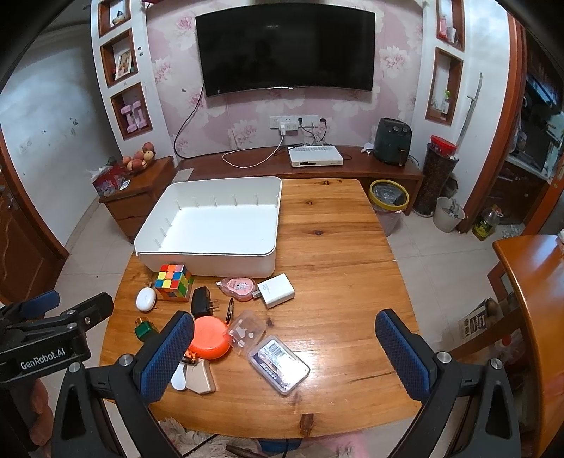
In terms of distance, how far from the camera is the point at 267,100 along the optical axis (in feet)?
3.87

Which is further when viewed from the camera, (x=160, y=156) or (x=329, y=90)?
(x=160, y=156)

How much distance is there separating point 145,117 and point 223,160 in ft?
2.25

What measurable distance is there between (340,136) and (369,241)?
4.045 feet

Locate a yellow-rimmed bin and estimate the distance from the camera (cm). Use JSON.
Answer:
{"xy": [387, 197], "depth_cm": 122.0}

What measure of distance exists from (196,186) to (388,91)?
1446mm

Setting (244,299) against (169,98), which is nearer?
(244,299)

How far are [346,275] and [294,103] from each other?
1.28 meters

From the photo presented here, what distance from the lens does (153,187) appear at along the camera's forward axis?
1.08m

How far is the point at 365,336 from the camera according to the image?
34.0cm

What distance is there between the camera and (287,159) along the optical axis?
1.31 m

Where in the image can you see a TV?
[286, 53]

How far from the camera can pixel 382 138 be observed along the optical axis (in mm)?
1195

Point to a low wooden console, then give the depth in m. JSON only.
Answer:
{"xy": [317, 172], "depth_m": 1.202}

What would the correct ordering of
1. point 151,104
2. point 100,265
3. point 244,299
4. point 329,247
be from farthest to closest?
point 100,265 → point 151,104 → point 329,247 → point 244,299

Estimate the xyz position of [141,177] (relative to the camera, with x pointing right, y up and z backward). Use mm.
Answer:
(-921, 457, -1122)

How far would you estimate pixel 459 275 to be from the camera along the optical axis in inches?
43.71

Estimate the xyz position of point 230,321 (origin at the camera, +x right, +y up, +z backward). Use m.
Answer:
(-0.100, -0.131, -0.370)

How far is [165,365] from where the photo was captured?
0.242ft

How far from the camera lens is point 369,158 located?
1324mm
